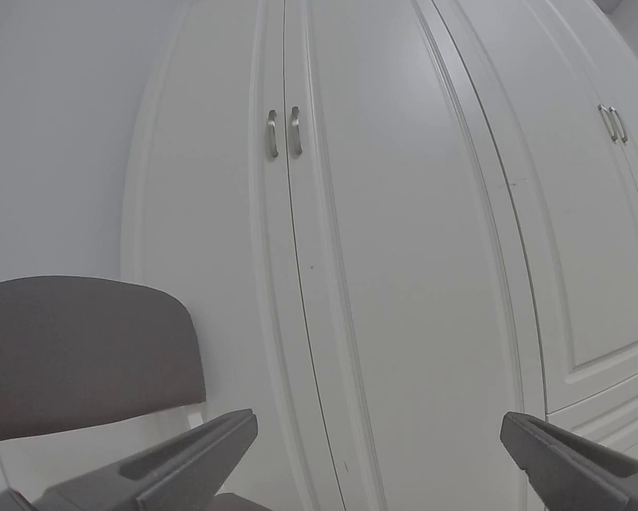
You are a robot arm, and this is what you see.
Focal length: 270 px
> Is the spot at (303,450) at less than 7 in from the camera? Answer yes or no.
No
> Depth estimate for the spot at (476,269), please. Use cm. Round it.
40 cm
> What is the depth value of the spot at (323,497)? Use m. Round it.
0.37 m
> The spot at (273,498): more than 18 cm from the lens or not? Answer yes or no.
Yes
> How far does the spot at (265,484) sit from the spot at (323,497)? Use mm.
110 mm
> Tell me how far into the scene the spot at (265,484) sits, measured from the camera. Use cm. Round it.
40 cm
